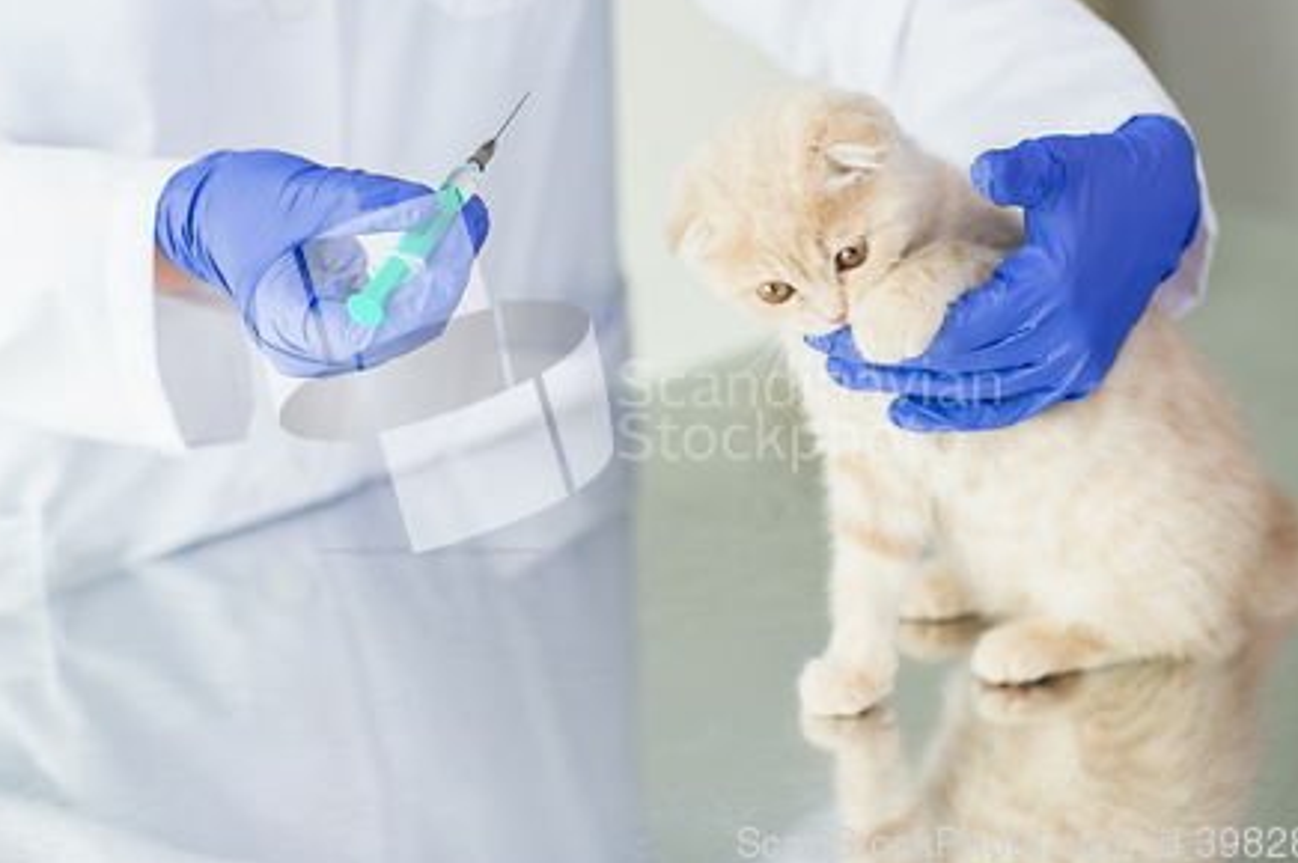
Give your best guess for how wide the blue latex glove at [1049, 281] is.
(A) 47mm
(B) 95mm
(B) 95mm
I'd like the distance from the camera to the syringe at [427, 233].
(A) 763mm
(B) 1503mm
(A) 763mm
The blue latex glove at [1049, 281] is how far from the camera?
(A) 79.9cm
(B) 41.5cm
(A) 79.9cm
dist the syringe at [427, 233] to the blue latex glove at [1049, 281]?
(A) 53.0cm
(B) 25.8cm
(B) 25.8cm
